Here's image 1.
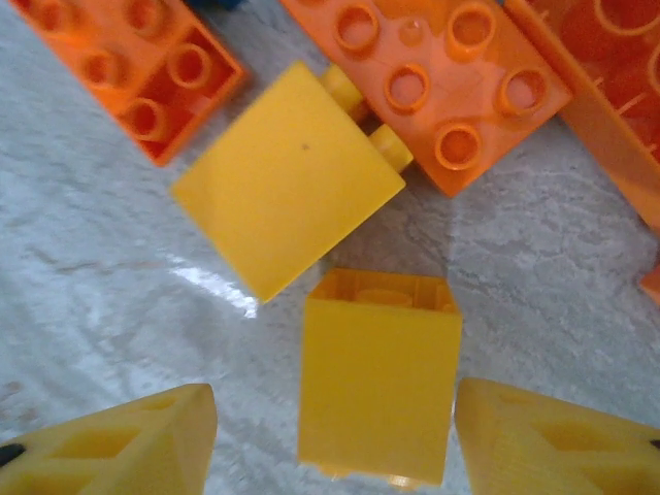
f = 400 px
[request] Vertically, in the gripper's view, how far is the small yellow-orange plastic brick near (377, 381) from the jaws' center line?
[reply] 1.2 centimetres up
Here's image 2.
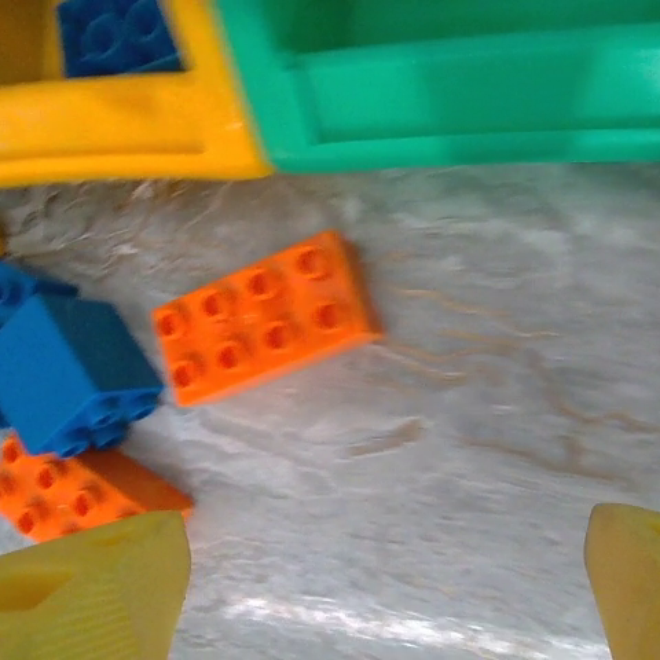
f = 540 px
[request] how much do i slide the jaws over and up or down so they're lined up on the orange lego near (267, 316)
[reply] 3.3 centimetres left, then 1.0 centimetres up
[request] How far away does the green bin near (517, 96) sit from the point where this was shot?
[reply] 11.7 centimetres
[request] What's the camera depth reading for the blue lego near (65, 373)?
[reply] 15.6 centimetres
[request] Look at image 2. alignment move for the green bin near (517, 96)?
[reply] 2.9 centimetres right, then 6.8 centimetres up
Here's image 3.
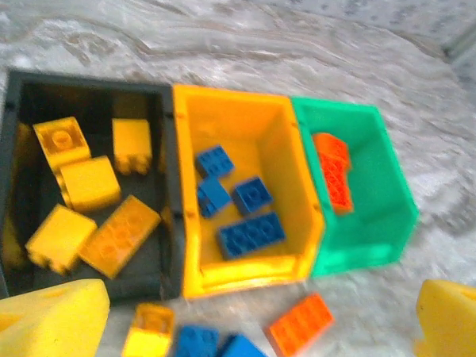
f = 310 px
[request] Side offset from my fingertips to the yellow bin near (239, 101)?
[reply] 2.2 centimetres left
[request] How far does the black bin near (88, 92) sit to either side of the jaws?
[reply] 14.4 centimetres left
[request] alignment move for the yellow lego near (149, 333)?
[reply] 8.5 centimetres left, then 13.5 centimetres down
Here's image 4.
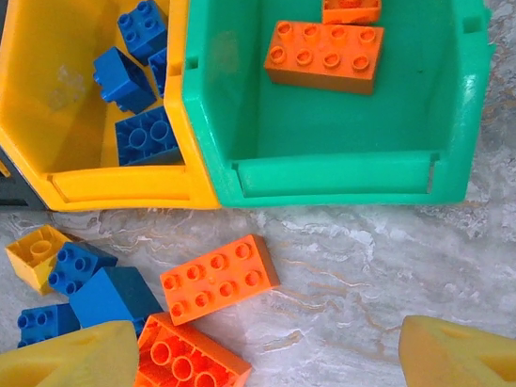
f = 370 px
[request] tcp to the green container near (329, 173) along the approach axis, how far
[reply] 9.3 centimetres
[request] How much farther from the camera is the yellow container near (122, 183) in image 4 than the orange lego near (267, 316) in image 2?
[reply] 5.8 centimetres
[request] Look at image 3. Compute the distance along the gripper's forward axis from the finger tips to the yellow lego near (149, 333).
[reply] 9.3 centimetres
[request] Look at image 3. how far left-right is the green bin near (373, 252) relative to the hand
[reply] 11.9 centimetres right
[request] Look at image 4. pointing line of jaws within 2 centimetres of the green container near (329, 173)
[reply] no
